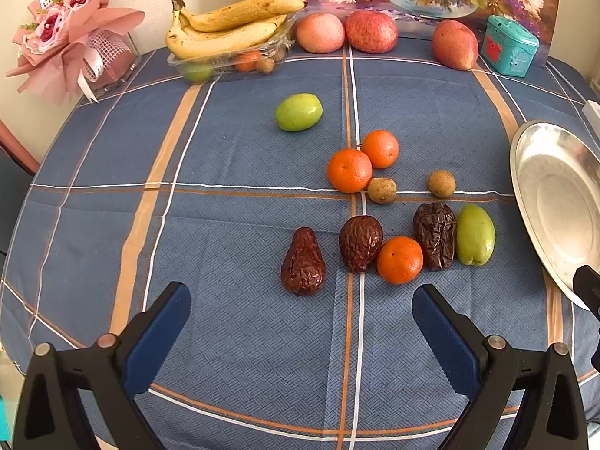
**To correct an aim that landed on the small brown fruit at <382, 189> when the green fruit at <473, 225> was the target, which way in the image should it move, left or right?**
right

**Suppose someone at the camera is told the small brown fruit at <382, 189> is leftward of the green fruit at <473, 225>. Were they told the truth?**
yes

